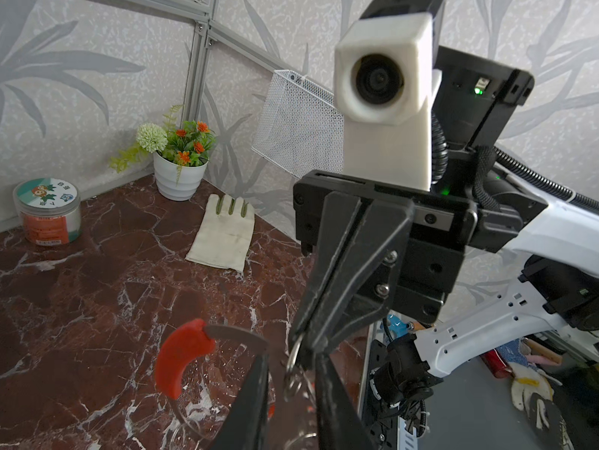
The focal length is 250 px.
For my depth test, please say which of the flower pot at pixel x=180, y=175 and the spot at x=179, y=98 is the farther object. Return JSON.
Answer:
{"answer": "spot at x=179, y=98"}
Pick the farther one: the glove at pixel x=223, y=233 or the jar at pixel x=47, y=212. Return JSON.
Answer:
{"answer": "glove"}
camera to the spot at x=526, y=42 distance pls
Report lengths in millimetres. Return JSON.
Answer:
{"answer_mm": 477}
